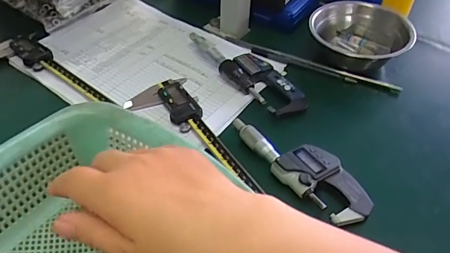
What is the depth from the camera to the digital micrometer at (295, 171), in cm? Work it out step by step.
Edge pixels: (237, 118), (366, 218)
True span parallel to the image plane ≈ 16.6 cm
Apparent span = √((366 - 237)² + (218 - 118)²) = 163 px
Focal length ≈ 410 px
Depth = focal length · true span / apparent span = 410 · 16.6 / 163 = 41.8 cm
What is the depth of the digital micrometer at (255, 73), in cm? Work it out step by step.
Edge pixels: (191, 32), (303, 111)
True span parallel to the image plane ≈ 17.2 cm
Apparent span = √((303 - 191)² + (111 - 32)²) = 137 px
Depth = focal length · true span / apparent span = 410 · 17.2 / 137 = 51.5 cm
